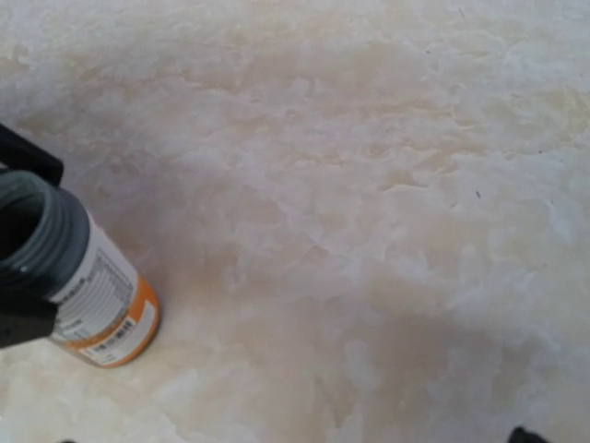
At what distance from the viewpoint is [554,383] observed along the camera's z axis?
19.9 cm

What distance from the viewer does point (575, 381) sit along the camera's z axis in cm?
19.8

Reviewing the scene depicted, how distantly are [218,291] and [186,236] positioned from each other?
39 mm

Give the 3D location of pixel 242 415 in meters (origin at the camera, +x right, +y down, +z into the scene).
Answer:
(-0.022, 0.090, 0.208)

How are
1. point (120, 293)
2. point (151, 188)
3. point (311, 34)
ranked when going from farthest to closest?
point (311, 34) → point (151, 188) → point (120, 293)

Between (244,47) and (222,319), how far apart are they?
0.675 feet

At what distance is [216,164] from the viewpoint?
0.928 ft

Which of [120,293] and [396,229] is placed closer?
[120,293]

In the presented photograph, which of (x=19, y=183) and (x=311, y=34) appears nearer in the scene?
(x=19, y=183)

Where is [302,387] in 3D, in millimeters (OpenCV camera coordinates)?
(6, 77, 212)

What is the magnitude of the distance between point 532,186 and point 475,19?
0.16 m

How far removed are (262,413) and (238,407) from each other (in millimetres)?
12

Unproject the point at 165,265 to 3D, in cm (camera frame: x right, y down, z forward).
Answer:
(-6.8, 2.4, 25.1)

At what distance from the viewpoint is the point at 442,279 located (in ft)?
0.76

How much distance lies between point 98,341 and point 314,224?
12.6 cm

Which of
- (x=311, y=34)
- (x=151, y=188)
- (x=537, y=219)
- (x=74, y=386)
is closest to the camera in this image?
(x=74, y=386)

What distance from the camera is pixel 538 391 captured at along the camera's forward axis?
19.9 centimetres

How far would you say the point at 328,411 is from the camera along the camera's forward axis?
206 mm

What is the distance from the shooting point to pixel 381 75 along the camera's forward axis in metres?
0.31

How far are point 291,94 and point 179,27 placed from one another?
0.13 meters

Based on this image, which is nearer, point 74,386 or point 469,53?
point 74,386

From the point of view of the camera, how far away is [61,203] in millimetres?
157

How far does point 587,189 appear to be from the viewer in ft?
0.82
